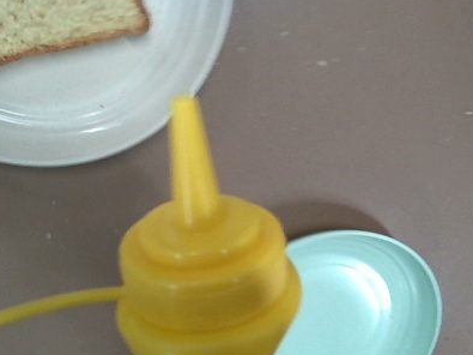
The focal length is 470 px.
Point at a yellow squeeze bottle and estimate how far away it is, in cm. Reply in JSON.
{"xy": [210, 296], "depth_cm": 15.6}
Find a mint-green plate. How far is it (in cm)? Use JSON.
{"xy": [357, 346], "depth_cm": 39.3}
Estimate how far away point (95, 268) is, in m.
0.313
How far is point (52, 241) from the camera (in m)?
0.298
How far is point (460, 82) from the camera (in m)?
0.327
